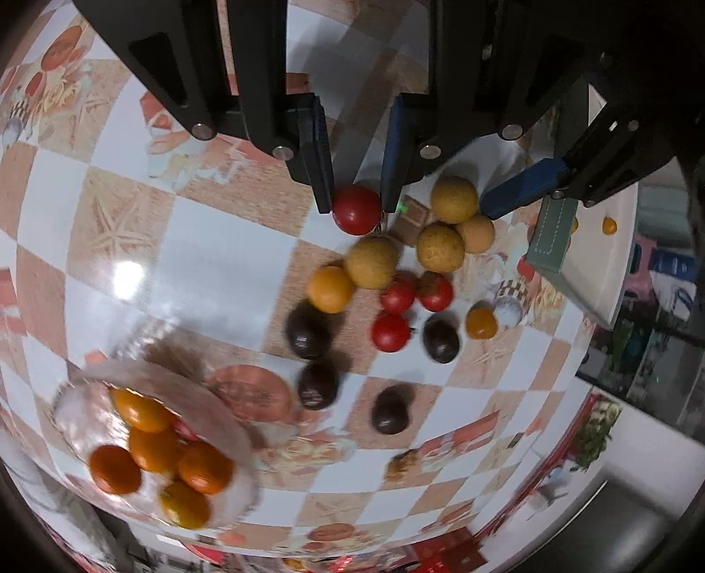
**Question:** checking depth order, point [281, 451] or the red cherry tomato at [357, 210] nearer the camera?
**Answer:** the red cherry tomato at [357, 210]

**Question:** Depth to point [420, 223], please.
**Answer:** roughly 150 millimetres

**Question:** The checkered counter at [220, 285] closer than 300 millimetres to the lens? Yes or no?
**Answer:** yes

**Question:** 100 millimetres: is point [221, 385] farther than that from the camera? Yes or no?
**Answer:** yes

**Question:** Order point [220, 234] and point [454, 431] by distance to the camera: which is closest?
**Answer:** point [220, 234]

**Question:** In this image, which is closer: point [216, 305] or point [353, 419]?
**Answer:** point [216, 305]

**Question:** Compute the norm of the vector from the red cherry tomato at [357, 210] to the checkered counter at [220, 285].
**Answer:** roughly 76 millimetres

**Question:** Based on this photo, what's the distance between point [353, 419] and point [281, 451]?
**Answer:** roughly 56 millimetres

